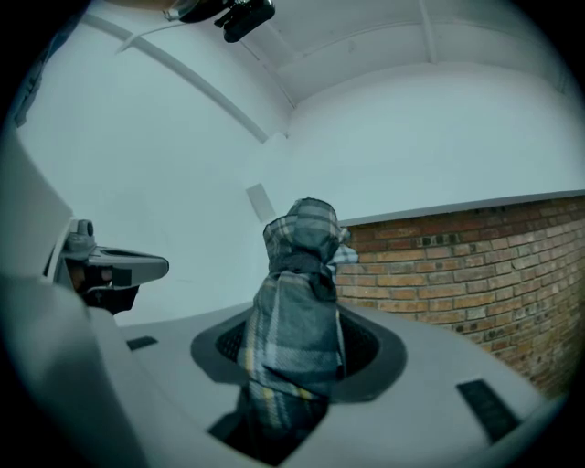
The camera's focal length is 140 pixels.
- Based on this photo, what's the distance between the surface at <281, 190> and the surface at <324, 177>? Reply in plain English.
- roughly 11.3 inches
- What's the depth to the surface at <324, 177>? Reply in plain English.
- Around 30.5 inches.
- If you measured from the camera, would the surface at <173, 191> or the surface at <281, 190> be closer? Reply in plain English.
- The surface at <173, 191> is nearer.
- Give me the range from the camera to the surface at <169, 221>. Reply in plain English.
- It's 18.3 inches away.
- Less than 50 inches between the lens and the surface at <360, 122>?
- yes
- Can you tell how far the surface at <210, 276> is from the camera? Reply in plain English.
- Depth: 23.4 inches.
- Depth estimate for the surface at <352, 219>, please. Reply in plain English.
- Looks like 24.8 inches.
